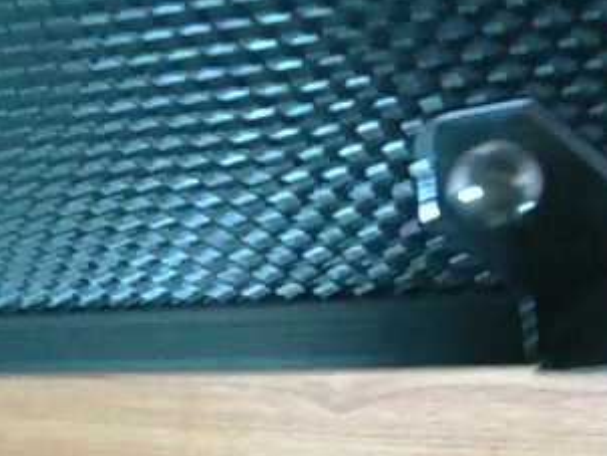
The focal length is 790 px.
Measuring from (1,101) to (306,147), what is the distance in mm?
28

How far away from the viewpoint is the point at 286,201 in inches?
2.74

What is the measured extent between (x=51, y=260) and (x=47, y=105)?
1.5 centimetres

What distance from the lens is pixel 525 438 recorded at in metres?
0.139

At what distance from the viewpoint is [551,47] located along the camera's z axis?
59mm

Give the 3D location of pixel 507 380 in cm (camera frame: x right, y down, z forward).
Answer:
(3.6, 2.7, 13.5)

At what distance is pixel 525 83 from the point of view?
0.060m

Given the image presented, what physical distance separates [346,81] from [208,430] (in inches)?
4.58

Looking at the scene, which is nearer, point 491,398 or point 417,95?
point 417,95

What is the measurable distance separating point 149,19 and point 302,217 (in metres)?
0.020

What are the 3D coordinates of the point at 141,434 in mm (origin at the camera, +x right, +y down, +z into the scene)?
(-34, 45, 172)

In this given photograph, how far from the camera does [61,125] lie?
0.073 metres

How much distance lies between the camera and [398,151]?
2.55 inches

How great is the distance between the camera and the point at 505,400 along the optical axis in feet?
0.448

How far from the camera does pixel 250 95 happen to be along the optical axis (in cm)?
6.7

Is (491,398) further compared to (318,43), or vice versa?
(491,398)

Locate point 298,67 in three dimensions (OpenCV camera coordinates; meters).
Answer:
(0.000, -0.013, 0.065)

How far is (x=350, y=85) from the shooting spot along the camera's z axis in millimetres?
64

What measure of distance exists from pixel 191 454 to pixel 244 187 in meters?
0.114
